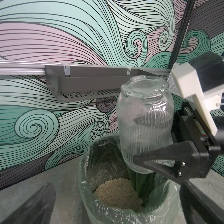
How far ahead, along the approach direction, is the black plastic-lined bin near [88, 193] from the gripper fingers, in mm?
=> about 78 millimetres
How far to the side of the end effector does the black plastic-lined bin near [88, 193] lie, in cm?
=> 5.2 centimetres left
